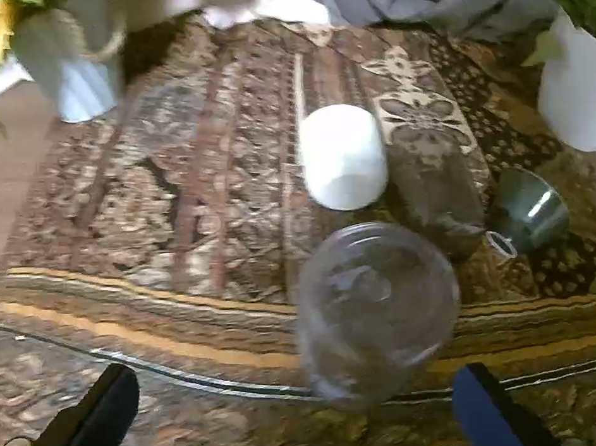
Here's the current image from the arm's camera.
Input: Which side of the white plant pot at 593,89 is the white cup at 344,163 on in the image, left or right?
Output: Left.
Input: In the wrist camera image, does the green cup at 526,217 need to be moved right or left to be at the white cup at 344,163?
Output: Left.
Input: Would the gripper, opening to 4 cm, be too small for the white cup at 344,163? Yes or no?
Output: Yes.
